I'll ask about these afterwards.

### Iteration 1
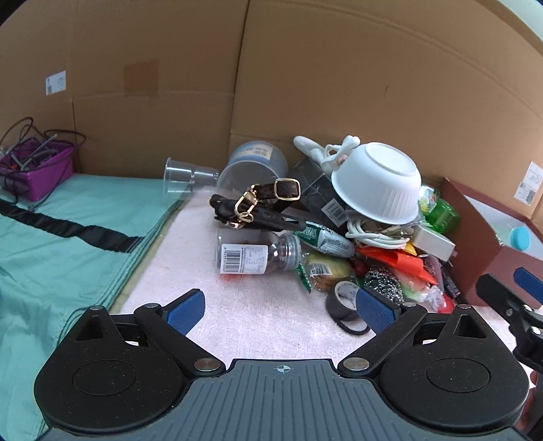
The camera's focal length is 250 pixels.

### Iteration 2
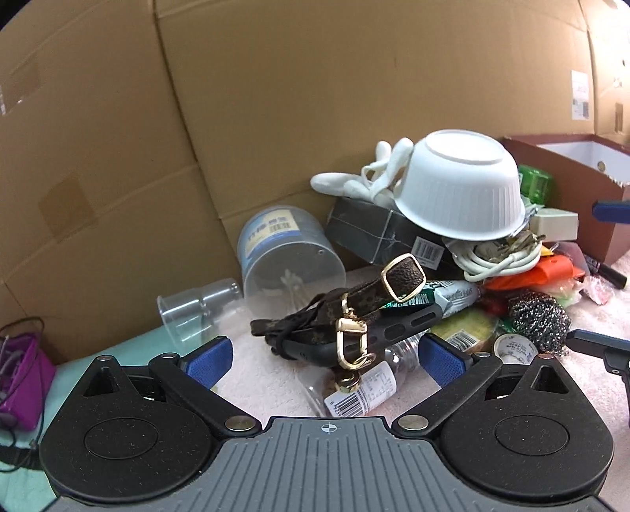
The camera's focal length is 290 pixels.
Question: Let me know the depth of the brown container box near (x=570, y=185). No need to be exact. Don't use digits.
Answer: twenty-three centimetres

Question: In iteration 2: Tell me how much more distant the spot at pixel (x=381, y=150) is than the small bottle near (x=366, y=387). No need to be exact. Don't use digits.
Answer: ten centimetres

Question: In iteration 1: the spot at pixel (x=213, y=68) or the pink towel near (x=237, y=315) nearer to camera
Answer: the pink towel near (x=237, y=315)

